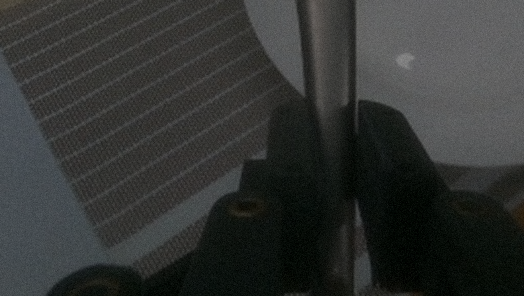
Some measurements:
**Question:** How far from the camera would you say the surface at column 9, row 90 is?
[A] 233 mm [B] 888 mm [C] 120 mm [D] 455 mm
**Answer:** [A] 233 mm

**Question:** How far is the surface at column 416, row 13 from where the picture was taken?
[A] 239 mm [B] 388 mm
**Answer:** [A] 239 mm

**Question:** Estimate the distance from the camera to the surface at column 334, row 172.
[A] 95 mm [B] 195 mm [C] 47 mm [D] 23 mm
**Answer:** [A] 95 mm

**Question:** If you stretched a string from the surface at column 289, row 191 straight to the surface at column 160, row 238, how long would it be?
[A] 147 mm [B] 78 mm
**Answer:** [A] 147 mm

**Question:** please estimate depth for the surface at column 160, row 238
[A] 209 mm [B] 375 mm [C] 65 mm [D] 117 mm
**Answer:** [A] 209 mm

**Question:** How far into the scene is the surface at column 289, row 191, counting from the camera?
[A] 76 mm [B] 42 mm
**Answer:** [A] 76 mm

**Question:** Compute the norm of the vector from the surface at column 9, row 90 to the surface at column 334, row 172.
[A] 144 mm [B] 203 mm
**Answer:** [B] 203 mm

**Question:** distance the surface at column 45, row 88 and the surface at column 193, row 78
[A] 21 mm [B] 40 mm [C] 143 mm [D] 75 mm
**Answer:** [D] 75 mm

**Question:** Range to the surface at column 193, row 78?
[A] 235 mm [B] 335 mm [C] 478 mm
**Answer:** [A] 235 mm

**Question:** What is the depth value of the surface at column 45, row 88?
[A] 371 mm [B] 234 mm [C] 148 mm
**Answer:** [B] 234 mm

